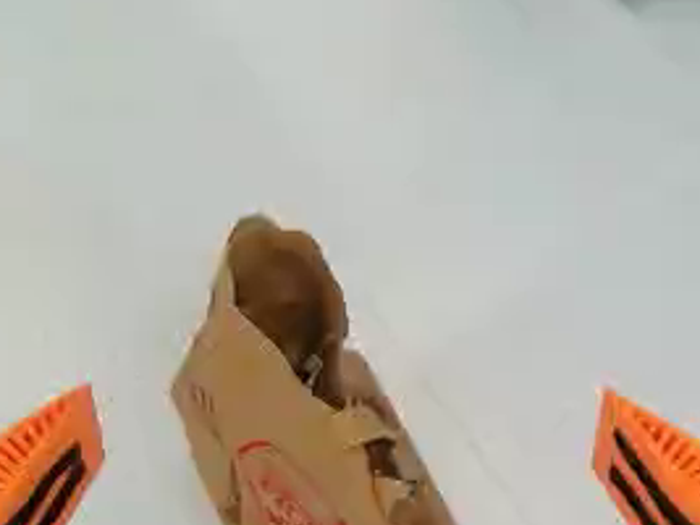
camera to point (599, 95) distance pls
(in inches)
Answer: 27.8
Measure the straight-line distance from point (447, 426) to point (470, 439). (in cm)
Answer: 2.7
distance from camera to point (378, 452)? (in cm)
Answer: 33.7
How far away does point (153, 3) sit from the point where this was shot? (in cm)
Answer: 73.3
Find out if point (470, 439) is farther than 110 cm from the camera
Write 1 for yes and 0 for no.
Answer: 0
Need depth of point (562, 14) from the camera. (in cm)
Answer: 72.8
